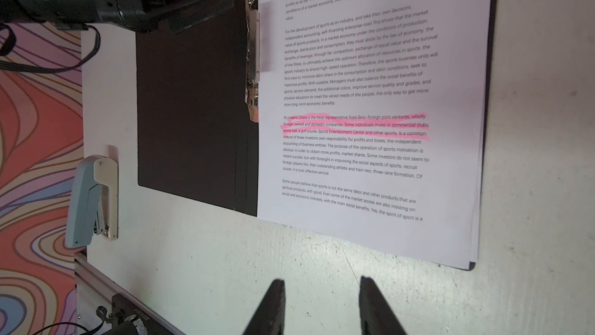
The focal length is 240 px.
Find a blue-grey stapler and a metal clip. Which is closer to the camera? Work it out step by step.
Blue-grey stapler: at (91, 219), depth ≈ 43.1 cm
Metal clip: at (253, 14), depth ≈ 27.9 cm
Compare the depths: 27.9 < 43.1
Answer: metal clip
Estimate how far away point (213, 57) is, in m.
0.315
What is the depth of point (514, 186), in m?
0.173
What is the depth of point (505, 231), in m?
0.177
